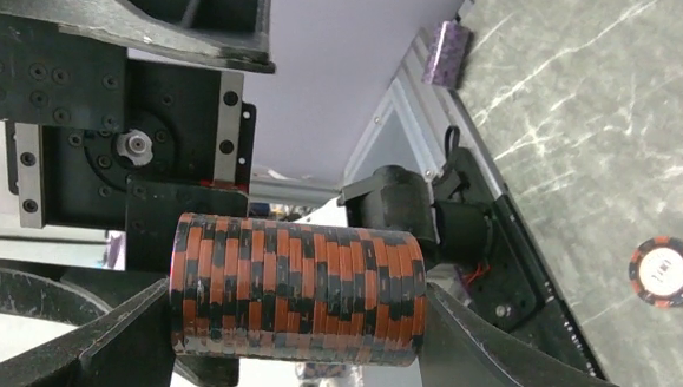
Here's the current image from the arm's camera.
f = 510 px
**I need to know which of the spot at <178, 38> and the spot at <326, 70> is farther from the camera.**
the spot at <326, 70>

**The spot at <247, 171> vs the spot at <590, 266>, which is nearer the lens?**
the spot at <247, 171>

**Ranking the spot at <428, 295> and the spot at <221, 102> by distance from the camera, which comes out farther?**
the spot at <221, 102>

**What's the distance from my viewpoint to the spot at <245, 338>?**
around 12.8 centimetres

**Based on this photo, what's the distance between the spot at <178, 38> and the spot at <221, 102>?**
around 7.3 centimetres

